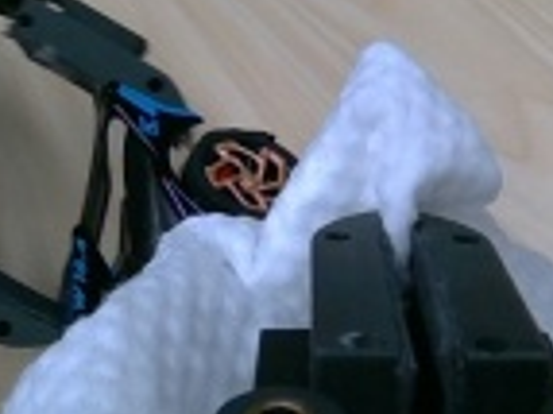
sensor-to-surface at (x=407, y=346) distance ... 7 cm
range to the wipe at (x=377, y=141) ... 9 cm
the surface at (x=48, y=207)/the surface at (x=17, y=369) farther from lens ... the surface at (x=48, y=207)
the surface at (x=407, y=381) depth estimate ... 7 cm
